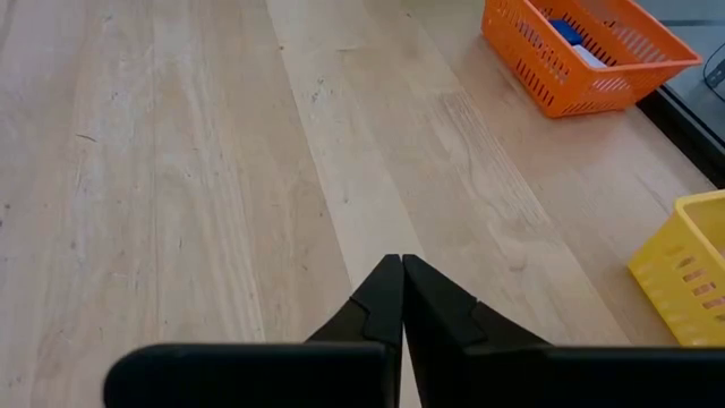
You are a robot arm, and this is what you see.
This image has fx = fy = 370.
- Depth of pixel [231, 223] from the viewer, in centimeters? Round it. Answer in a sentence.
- From the lens, pixel [231, 223] is about 21 cm away.
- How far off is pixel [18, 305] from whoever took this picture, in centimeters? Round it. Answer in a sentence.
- Looking through the camera, pixel [18, 305] is about 17 cm away.
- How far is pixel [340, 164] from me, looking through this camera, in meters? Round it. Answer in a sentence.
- The estimated depth of pixel [340, 164] from the camera is 0.24 m.
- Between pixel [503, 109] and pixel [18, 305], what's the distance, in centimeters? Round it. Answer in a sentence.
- distance from pixel [503, 109] to pixel [18, 305] is roughly 33 cm
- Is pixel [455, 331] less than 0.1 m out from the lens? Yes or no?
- Yes
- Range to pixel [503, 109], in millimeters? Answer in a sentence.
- Measured from the camera, pixel [503, 109] is 299 mm away.
